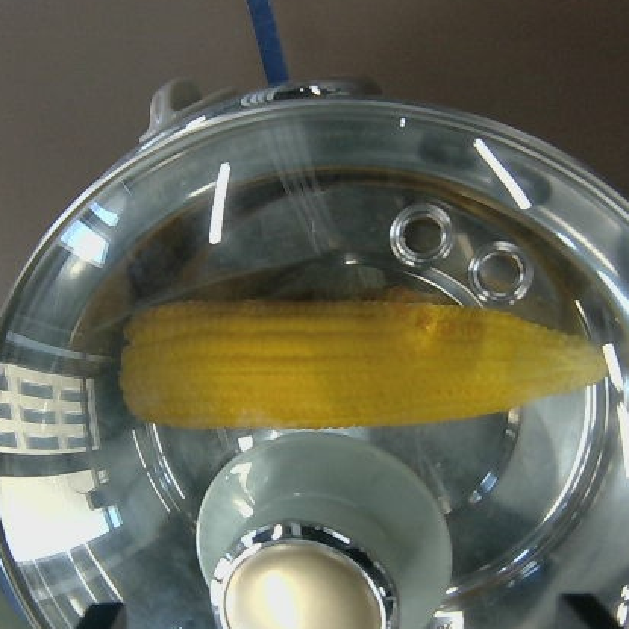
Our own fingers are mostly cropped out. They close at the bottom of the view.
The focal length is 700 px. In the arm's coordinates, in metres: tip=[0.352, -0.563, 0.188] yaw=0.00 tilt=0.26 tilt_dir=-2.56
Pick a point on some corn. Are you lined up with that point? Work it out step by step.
Corn: pixel (252, 364)
Where the gripper would land: (337, 611)
Offset right in the image ~ -0.045 m
Offset up in the image ~ 0.032 m
Image right, in the arm's axes = (cos(yaw), sin(yaw)) = (cos(0.00), sin(0.00)) = (1.000, 0.000)
Image up, in the arm's axes = (-sin(yaw), cos(yaw)) = (0.000, 1.000)
Move = offset right * image right + offset up * image up = -0.045 * (1.000, 0.000) + 0.032 * (0.000, 1.000) = (-0.045, 0.032) m
Target = tip + move = (0.352, -0.563) + (-0.045, 0.032) = (0.307, -0.531) m
Length of the move = sqrt((-0.045)**2 + 0.032**2) = 0.055 m
Lined up (within 0.02 m)? 0.055 >= 0.02, so no
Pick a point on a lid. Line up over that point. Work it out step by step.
Lid: pixel (564, 497)
Where the gripper would land: (337, 611)
Offset right in the image ~ 0.070 m
Offset up in the image ~ -0.026 m (measured parallel to the ground, though from here the point appears above the landing spot)
Image right, in the arm's axes = (cos(yaw), sin(yaw)) = (cos(0.00), sin(0.00)) = (1.000, 0.000)
Image up, in the arm's axes = (-sin(yaw), cos(yaw)) = (0.000, 1.000)
Move = offset right * image right + offset up * image up = 0.070 * (1.000, 0.000) + (-0.026) * (0.000, 1.000) = (0.070, -0.026) m
Target = tip + move = (0.352, -0.563) + (0.070, -0.026) = (0.422, -0.589) m
Length of the move = sqrt(0.070**2 + (-0.026)**2) = 0.075 m
Lined up to begin with (within 0.02 m)? 0.075 >= 0.02, so no
